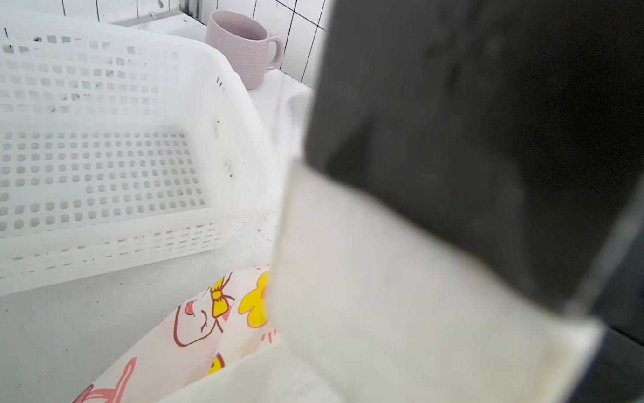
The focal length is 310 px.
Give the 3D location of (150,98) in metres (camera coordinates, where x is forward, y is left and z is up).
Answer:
(0.437, 0.211, 0.123)

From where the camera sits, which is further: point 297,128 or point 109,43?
point 297,128

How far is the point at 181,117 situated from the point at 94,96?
0.292 feet

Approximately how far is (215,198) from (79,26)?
0.213 m

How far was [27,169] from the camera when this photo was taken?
361mm

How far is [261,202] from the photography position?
299mm

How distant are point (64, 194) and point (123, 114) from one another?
0.121 meters

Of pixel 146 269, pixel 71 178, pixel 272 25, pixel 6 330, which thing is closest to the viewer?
pixel 6 330

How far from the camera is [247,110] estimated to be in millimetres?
362

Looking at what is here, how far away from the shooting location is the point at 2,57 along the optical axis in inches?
14.31

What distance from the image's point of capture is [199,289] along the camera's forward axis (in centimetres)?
33.5

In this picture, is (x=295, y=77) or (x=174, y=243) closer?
(x=174, y=243)

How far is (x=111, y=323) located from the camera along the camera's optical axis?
29.7cm

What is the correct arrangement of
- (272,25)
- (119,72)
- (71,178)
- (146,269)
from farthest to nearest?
1. (272,25)
2. (119,72)
3. (71,178)
4. (146,269)

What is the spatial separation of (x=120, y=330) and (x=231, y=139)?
19.7cm

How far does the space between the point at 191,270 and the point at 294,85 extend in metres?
0.412

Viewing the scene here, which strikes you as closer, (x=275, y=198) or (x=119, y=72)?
(x=275, y=198)

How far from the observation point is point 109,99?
418 millimetres

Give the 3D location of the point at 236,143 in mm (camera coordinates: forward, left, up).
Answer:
(372, 91, 62)

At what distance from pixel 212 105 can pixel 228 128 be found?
0.055 m

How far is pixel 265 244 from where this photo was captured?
0.388m

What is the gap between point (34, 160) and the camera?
36.9 centimetres

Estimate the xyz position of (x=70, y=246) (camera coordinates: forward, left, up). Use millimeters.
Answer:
(237, 159, -27)
